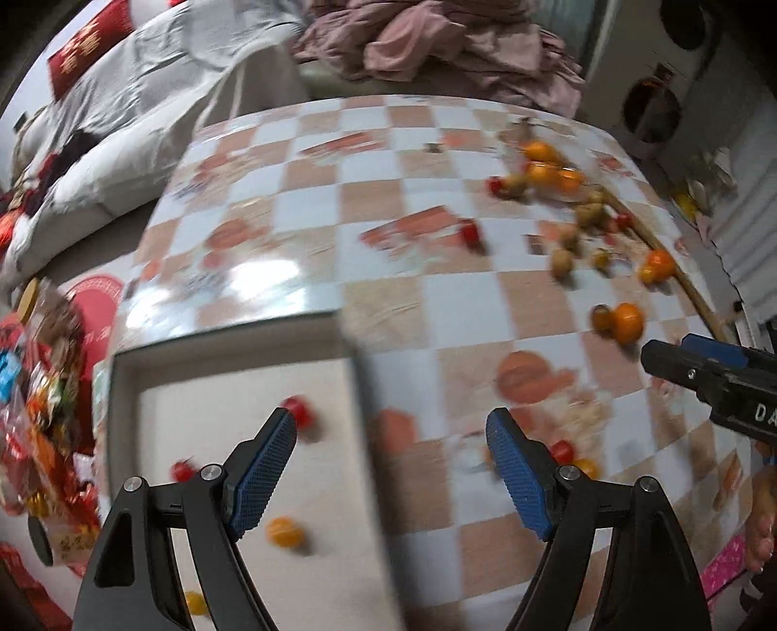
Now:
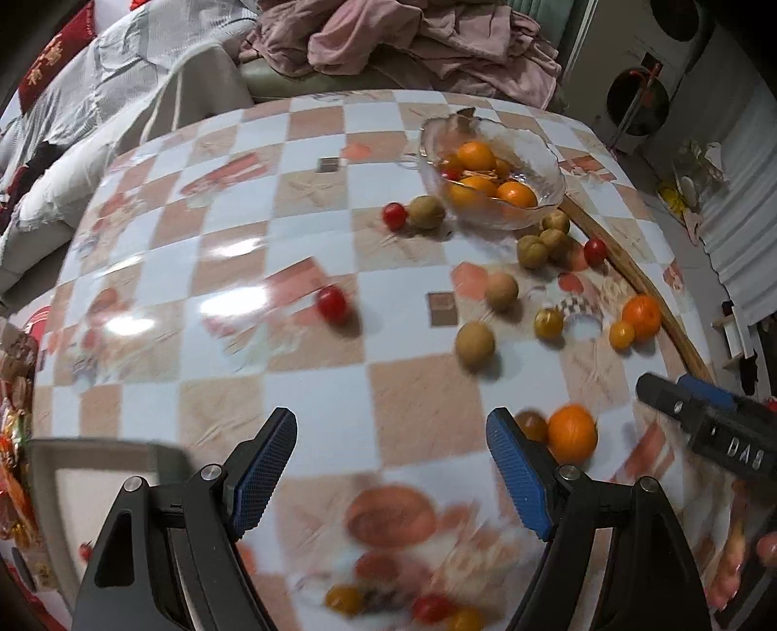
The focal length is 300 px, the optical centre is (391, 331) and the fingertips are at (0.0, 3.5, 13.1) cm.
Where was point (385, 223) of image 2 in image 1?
[489, 189]
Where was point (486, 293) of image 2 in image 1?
[559, 238]
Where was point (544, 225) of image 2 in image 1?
[589, 200]
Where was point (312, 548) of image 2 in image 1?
[470, 405]
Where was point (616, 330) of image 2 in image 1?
[643, 271]
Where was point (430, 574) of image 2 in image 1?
[556, 426]
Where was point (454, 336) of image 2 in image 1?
[547, 259]
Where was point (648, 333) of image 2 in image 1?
[664, 274]
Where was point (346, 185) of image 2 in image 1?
[451, 163]
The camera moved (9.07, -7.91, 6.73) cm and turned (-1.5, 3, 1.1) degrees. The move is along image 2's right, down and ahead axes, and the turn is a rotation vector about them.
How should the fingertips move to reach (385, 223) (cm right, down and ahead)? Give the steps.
Match in image 1: (489, 189)
Lens distortion: too large to triangulate
Estimated depth ~ 21.4 cm
Right of the camera ~ -0.5 cm
Down from the camera ~ -8.1 cm
From the fingertips = (right, down, depth) - fingertips = (-0.5, -8.1, 21.4) - (0.0, 3.5, 13.1) = (-0.5, -11.6, 8.3) cm
If I closed now, would that point be between the fingertips? no
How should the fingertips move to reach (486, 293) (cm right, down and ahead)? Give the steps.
Match in image 1: (559, 238)
Lens distortion: too large to triangulate
Estimated depth ~ 19.0 cm
Right of the camera ~ 6.2 cm
Down from the camera ~ -2.5 cm
From the fingertips = (right, down, depth) - fingertips = (6.2, -2.5, 19.0) - (0.0, 3.5, 13.1) = (6.2, -6.0, 5.9) cm
If I closed now, would that point be between the fingertips? no
